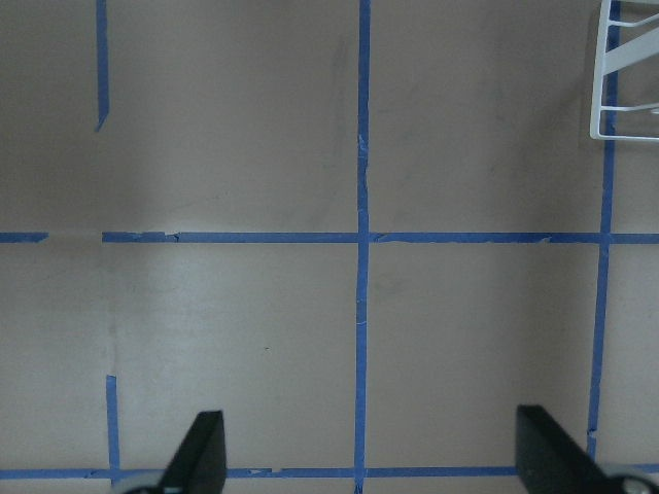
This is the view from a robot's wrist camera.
What's the depth of the point at (561, 263) in this frame? -> About 47.0 centimeters
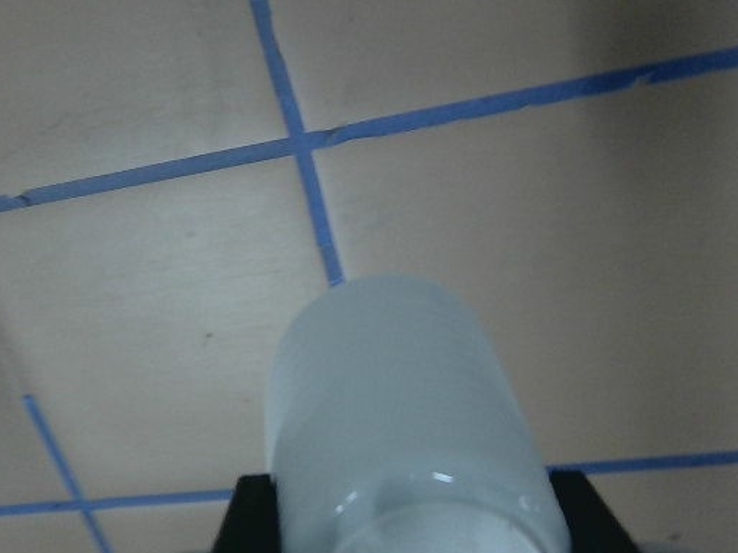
What's the depth of the point at (107, 158) in this frame? -> About 38.9 centimeters
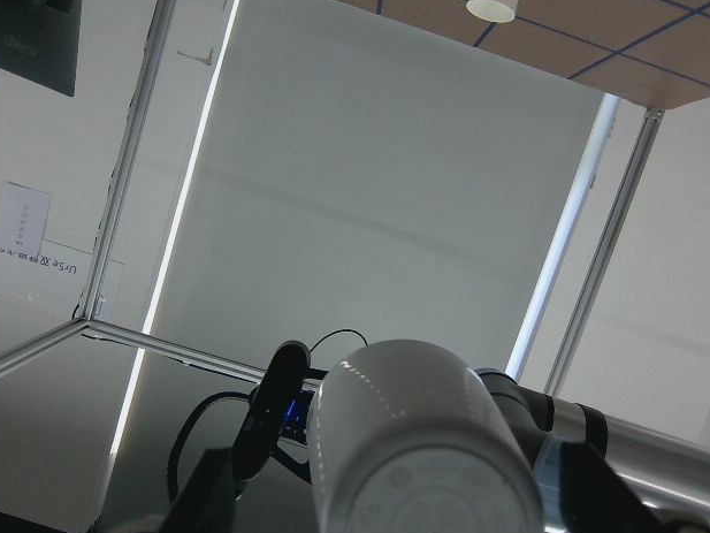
What's the depth of the point at (320, 264) in this frame? -> About 252.5 centimeters
